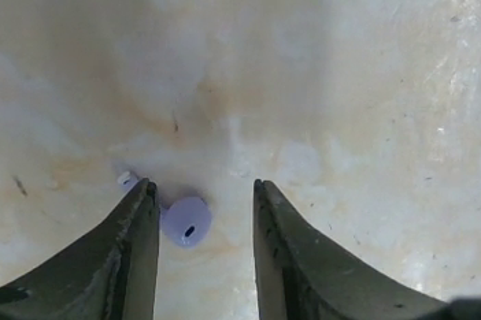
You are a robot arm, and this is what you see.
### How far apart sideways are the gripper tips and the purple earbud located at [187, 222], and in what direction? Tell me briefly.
Looks like 0.7 cm to the left.

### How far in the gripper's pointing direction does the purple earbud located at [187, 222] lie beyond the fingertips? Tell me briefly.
Approx. 0.7 cm.

